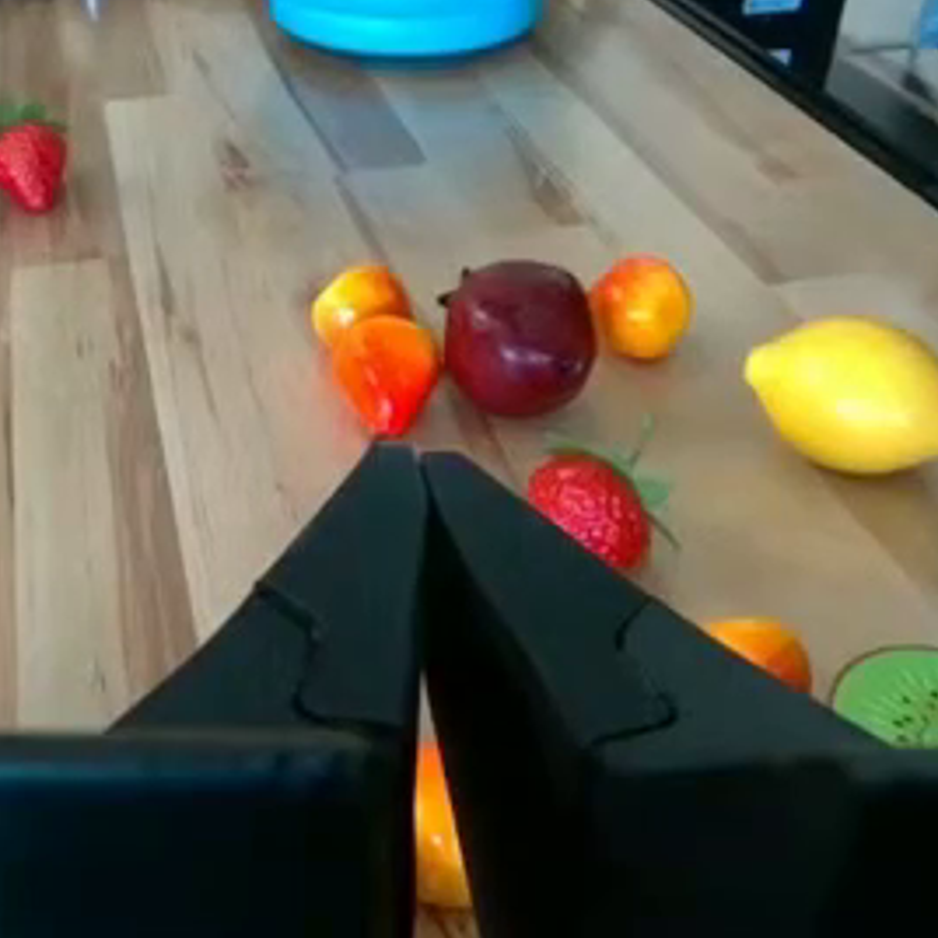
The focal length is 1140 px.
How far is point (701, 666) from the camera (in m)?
0.07
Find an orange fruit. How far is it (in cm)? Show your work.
Pixel: (642, 299)
Edges: (609, 273), (678, 342)
Apparent span = √((678 − 609)² + (342 − 273)²) = 98 px
Actual span ≈ 3.2 cm
Depth = focal length × actual span ÷ apparent span = 1140 × 3.2 ÷ 98 = 37.2 cm
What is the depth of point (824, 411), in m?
0.31
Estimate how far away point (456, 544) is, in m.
0.09
